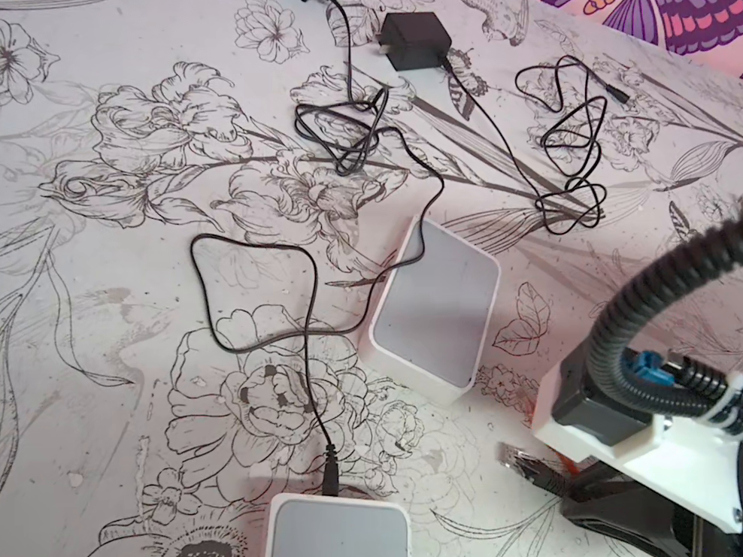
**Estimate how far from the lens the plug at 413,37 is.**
About 40.7 cm from the camera.

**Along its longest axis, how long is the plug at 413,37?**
Around 5.8 cm, longest side.

